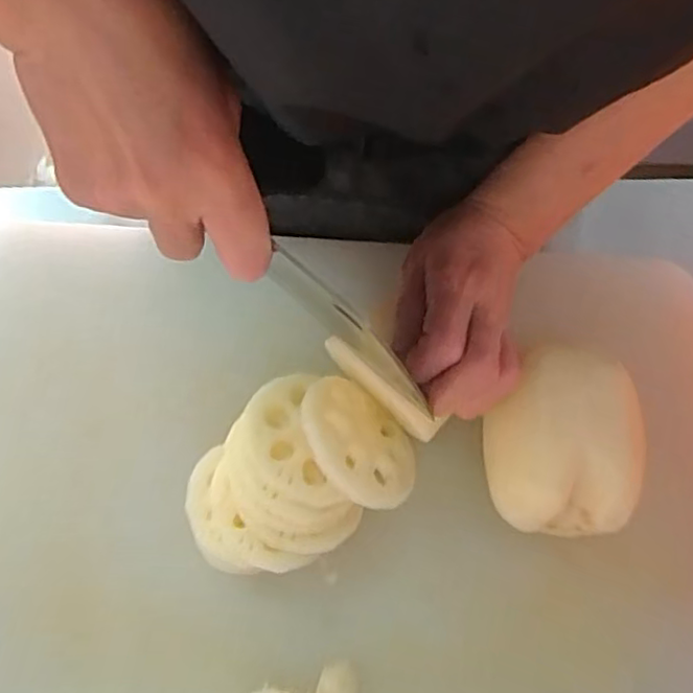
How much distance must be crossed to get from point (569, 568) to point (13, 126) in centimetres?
145.5

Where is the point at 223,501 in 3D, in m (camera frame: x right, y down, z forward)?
(-0.062, 0.078, 0.357)

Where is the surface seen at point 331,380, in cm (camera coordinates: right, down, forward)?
(-0.7, 1.8, 36.2)

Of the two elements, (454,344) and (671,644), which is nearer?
(454,344)

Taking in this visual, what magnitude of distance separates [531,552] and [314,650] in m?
0.129

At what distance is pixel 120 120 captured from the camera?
22.9cm

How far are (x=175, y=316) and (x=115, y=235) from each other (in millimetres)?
63

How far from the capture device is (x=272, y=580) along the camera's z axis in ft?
1.208

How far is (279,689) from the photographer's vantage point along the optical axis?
1.153 feet

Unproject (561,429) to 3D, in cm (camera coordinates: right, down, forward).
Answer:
(10.3, 3.9, 31.8)

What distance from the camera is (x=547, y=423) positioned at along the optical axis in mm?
320

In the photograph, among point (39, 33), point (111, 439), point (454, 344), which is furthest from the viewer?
point (111, 439)

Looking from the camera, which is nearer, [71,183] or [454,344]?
[71,183]

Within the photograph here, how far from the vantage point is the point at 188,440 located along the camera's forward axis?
0.391m

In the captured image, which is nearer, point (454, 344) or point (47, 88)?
point (47, 88)

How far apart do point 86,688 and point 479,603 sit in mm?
202

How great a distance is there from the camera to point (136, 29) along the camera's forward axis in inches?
8.75

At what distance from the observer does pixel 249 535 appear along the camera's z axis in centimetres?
35.1

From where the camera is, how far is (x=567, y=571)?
378mm

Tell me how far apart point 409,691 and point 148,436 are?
194mm

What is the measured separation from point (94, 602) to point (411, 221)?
0.264 meters

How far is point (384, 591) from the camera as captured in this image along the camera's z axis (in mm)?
367

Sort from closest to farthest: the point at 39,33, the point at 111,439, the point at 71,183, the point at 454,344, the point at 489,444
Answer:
1. the point at 39,33
2. the point at 71,183
3. the point at 454,344
4. the point at 489,444
5. the point at 111,439
